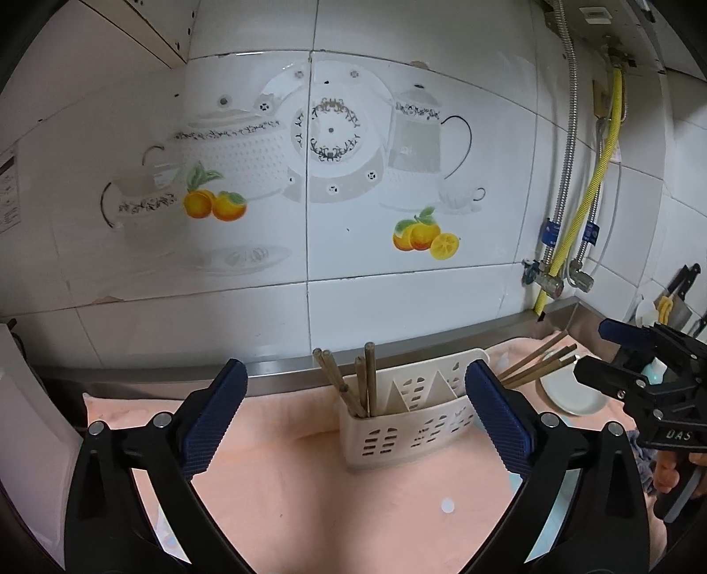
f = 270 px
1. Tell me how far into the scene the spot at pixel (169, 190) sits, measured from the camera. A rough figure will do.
0.21 metres
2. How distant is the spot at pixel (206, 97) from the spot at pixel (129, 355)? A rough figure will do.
0.33 metres
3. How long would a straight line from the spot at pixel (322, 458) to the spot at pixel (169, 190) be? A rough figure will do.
0.37 metres
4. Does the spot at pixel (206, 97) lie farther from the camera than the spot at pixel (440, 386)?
No
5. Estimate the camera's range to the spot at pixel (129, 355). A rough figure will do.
0.26 metres
